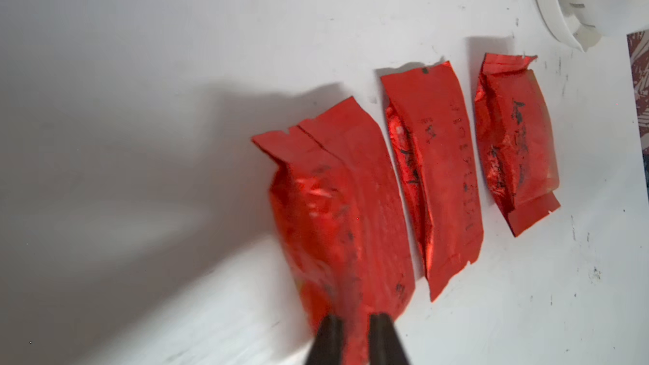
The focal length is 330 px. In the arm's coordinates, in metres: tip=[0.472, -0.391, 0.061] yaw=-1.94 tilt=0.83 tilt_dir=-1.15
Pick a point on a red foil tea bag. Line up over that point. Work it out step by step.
Red foil tea bag: pixel (426, 111)
Going straight down, the gripper lands at: (294, 287)
Gap right in the image ≈ 0.062 m
Gap up in the image ≈ 0.070 m
Image right, in the arm's axes = (cos(yaw), sin(yaw)) = (cos(-1.94), sin(-1.94)) = (-0.361, -0.933)
Image up, in the arm's axes = (-sin(yaw), cos(yaw)) = (0.933, -0.361)
Move = gap right * image right + gap up * image up = 0.062 * (-0.361, -0.933) + 0.070 * (0.933, -0.361) = (0.043, -0.083) m
Goal = tip + move = (0.472, -0.391) + (0.043, -0.083) = (0.515, -0.474) m
Distance to move = sqrt(0.043^2 + (-0.083)^2) = 0.093 m
Lined up to begin with (within 0.02 m)? 0.093 >= 0.02, so no
